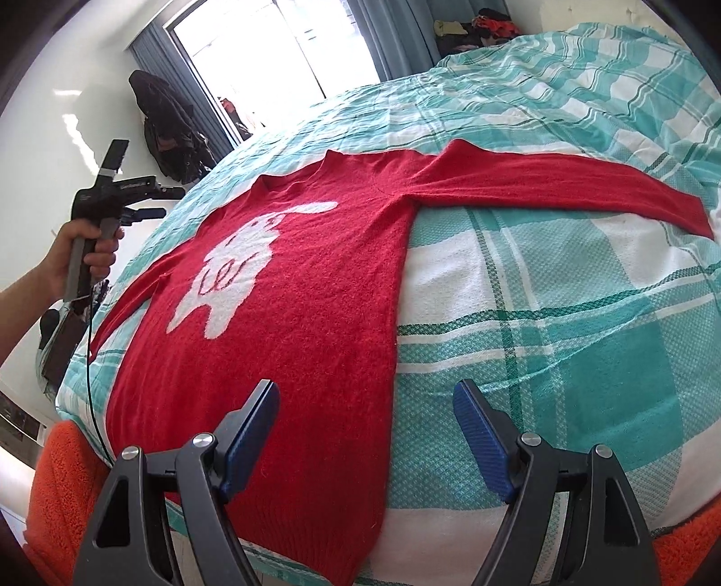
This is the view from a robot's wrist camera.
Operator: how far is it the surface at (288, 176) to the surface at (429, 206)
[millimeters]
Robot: Roughly 298mm.
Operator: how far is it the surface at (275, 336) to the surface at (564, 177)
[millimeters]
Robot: Roughly 276mm.
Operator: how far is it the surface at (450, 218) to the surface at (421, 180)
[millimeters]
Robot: Roughly 80mm.
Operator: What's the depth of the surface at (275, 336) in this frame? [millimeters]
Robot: 169mm, roughly.
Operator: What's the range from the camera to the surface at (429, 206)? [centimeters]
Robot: The depth is 22.4cm.
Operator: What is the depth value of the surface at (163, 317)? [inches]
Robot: Approximately 9.9in.
